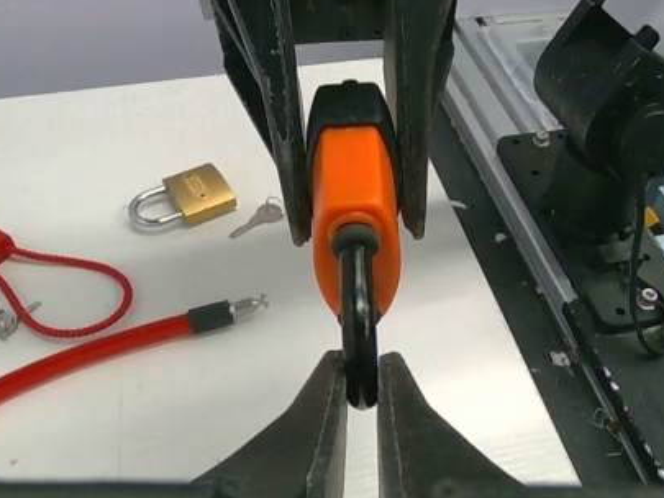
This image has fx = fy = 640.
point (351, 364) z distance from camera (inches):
5.1
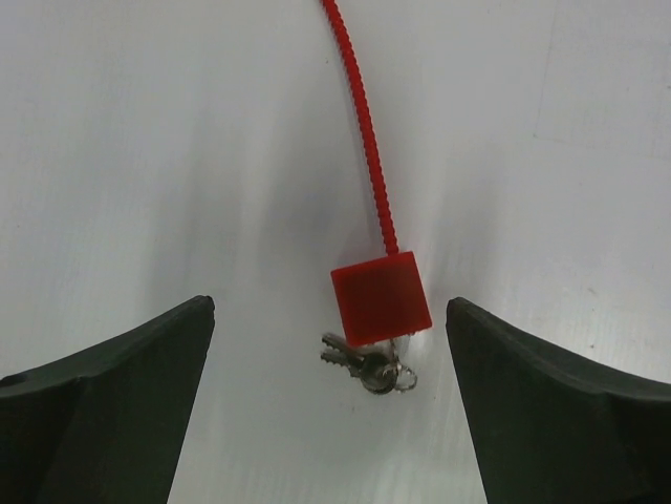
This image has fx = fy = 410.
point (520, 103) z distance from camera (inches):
6.7
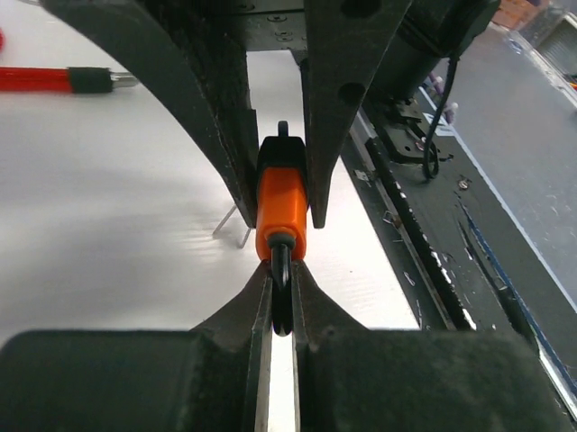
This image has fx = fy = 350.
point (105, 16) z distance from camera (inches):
3.1
